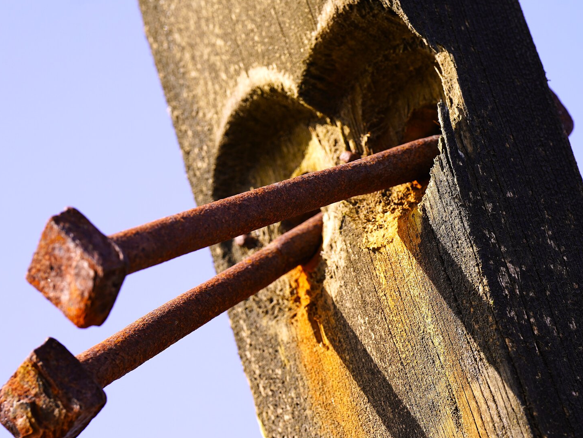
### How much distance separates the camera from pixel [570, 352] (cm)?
About 49.9 cm.

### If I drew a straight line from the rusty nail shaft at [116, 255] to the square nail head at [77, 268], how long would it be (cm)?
Roughly 1.5 cm.

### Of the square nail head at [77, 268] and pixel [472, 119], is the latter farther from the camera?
yes

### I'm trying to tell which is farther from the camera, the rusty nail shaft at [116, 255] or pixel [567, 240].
Pixel [567, 240] is further.

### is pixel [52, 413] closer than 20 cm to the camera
no

